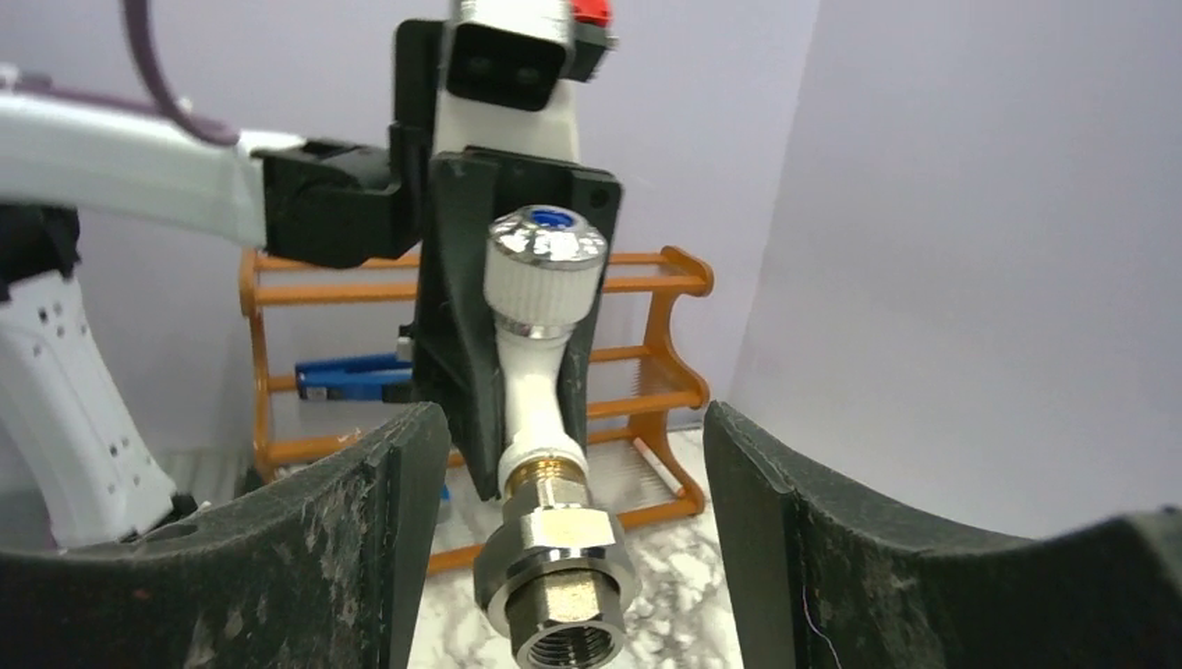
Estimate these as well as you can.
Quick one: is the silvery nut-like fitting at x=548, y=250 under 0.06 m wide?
yes
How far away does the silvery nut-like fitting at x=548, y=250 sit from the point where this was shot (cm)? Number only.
18.9
